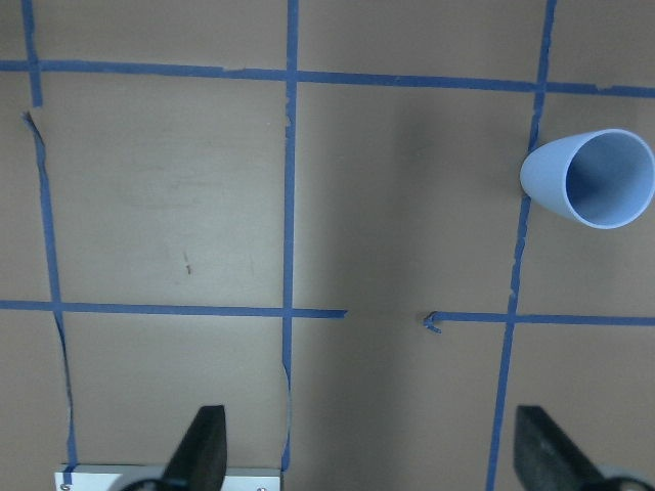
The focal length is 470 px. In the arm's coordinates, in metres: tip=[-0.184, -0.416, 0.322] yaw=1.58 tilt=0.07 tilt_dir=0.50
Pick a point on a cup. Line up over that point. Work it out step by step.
Cup: pixel (592, 178)
Going straight down, the gripper lands at: (333, 246)
Error right in the picture: about 0.245 m
Error up in the picture: about 0.064 m
Picture right, in the arm's axes = (cos(yaw), sin(yaw)) = (cos(1.58), sin(1.58)) = (-0.009, 1.000)
Picture up, in the arm's axes = (-sin(yaw), cos(yaw)) = (-1.000, -0.009)
Move = error right * picture right + error up * picture up = 0.245 * (-0.009, 1.000) + 0.064 * (-1.000, -0.009) = (-0.066, 0.244) m
New position = tip + move = (-0.184, -0.416) + (-0.066, 0.244) = (-0.250, -0.172) m
Length of the move = sqrt((-0.066)^2 + 0.244^2) = 0.253 m
Lined up to begin with (within 0.02 m)? 0.253 >= 0.02, so no
